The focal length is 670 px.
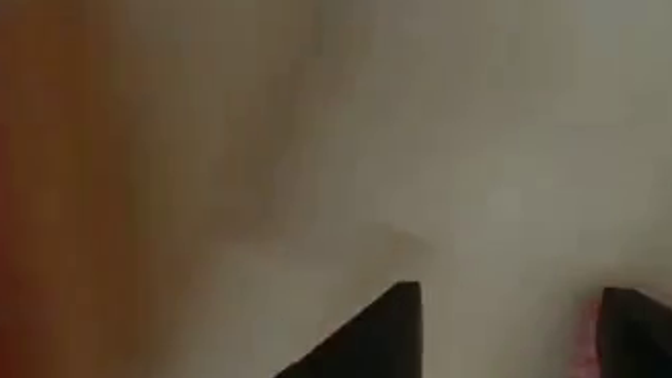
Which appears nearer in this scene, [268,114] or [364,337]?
[364,337]

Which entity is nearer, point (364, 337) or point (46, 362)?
point (364, 337)

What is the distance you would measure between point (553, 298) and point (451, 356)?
0.042 metres

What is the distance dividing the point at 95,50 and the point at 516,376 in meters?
0.173

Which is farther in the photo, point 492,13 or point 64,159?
point 64,159

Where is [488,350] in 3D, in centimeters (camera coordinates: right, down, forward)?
(5.3, 5.6, 22.4)

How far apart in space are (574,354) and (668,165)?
0.073 metres

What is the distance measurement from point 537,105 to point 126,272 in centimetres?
14.8

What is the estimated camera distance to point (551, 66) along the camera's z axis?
0.193 meters

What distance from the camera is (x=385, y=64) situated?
0.666 ft

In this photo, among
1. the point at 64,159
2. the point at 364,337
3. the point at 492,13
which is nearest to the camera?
the point at 364,337

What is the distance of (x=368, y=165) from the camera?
21.4cm

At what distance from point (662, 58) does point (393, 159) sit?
0.088 metres

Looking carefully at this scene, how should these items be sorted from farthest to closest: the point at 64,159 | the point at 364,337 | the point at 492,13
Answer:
the point at 64,159, the point at 492,13, the point at 364,337

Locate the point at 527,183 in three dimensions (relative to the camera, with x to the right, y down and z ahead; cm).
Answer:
(6.1, -0.2, 20.5)

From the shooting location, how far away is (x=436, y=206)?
213mm

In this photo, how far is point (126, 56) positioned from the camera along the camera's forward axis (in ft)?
0.715

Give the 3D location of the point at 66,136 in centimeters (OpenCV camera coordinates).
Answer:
(-8.3, -1.6, 22.7)

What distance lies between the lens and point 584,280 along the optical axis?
8.27 inches

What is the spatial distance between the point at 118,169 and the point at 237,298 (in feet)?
0.188

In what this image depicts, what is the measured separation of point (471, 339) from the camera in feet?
0.737

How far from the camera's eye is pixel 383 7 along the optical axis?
198 millimetres

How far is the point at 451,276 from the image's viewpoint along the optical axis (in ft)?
0.719
